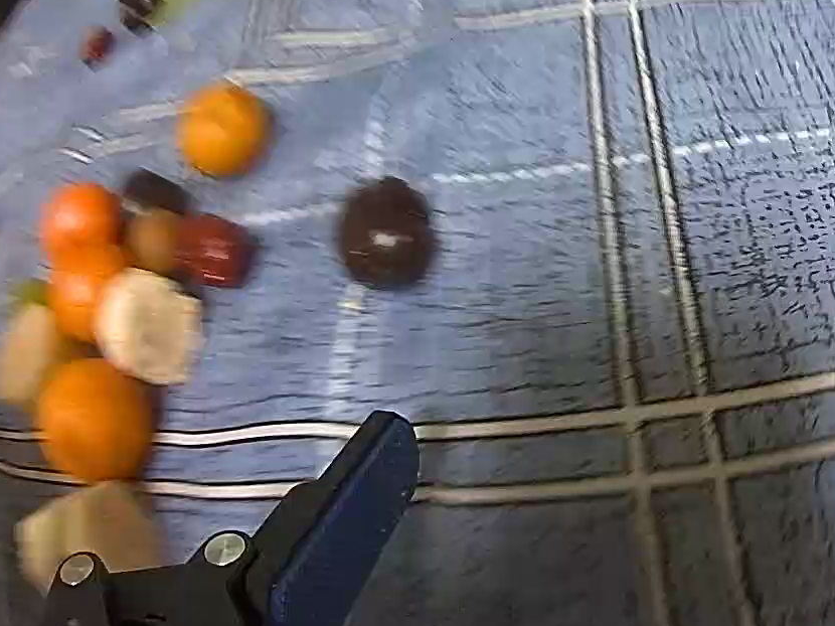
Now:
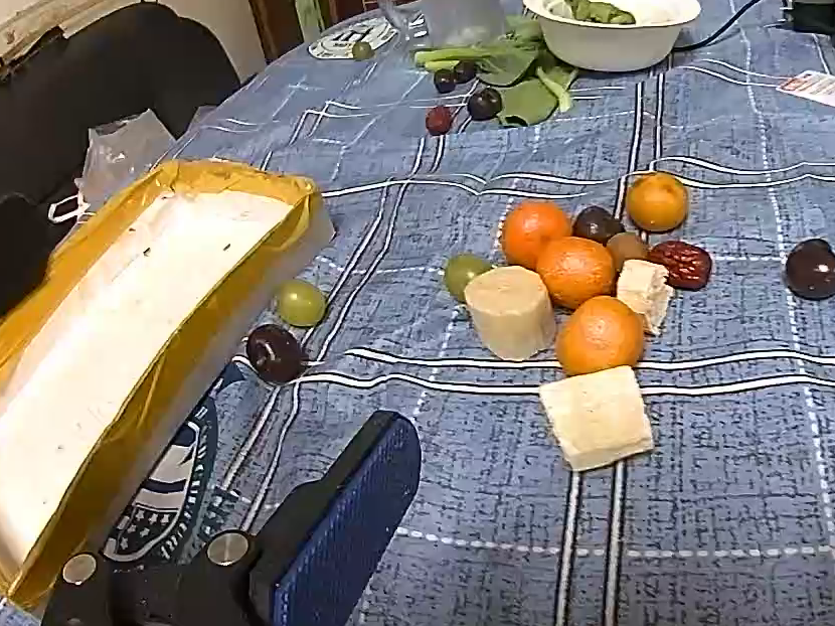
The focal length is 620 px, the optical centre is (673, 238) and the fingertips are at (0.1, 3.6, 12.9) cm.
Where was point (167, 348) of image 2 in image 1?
out of view
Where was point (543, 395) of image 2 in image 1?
[29, 525]
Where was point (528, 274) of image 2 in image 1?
[41, 316]
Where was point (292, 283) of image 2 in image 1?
out of view
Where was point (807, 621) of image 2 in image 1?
out of view
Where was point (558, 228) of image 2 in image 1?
[95, 222]
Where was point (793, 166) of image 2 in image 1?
[444, 10]
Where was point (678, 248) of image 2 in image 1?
[205, 226]
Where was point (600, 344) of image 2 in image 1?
[61, 445]
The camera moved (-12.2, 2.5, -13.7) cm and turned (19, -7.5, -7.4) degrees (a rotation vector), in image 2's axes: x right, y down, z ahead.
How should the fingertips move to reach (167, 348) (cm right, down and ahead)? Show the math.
In image 1: out of view, so can't triangulate
Depth ≈ 20.9 cm
Right of the camera ≈ -23.1 cm
Down from the camera ≈ 5.0 cm
Offset = (right, down, depth) − fingertips = (-23.1, 5.0, 20.9) − (0.1, 3.6, 12.9) = (-23.2, 1.4, 8.0) cm
Between the fingers? no
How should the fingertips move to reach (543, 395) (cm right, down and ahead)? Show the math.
In image 1: (29, 525)
Lens distortion: too large to triangulate
Depth ≈ 21.2 cm
Right of the camera ≈ -4.6 cm
Down from the camera ≈ 5.6 cm
Offset = (right, down, depth) − fingertips = (-4.6, 5.6, 21.2) − (0.1, 3.6, 12.9) = (-4.7, 2.0, 8.3) cm
Between the fingers? no
